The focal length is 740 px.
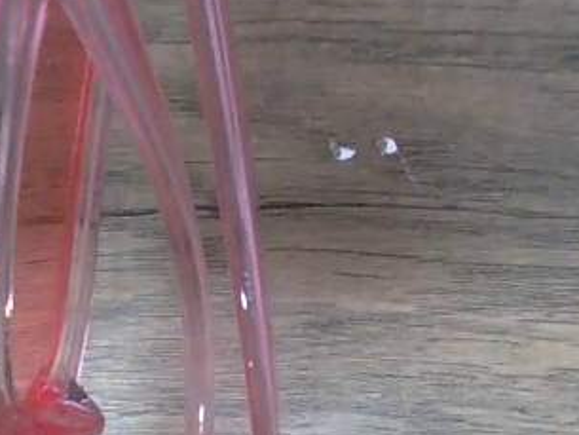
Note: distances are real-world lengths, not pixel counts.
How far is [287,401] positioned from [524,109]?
0.227ft

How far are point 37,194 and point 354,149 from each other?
0.196ft

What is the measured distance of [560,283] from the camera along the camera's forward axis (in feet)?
0.449

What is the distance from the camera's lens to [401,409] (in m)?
0.141

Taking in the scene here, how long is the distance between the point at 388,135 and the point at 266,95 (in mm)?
23

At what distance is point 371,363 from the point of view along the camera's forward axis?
140 millimetres

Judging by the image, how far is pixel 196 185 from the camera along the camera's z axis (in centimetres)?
13.7

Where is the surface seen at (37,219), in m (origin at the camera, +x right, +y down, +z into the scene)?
(-0.048, 0.000, 0.139)

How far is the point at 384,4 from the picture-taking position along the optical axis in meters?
0.131

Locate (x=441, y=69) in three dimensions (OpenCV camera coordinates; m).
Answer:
(0.026, -0.026, 0.133)

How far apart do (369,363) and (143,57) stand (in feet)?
0.231

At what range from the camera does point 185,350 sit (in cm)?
14.1

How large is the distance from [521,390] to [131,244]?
7.9 cm

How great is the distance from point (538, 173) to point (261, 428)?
0.070m

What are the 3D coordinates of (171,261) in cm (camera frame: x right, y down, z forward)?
(-2.2, 0.8, 13.9)

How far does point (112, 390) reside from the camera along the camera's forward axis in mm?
143

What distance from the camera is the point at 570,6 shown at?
0.130 m

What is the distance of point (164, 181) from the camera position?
137 mm
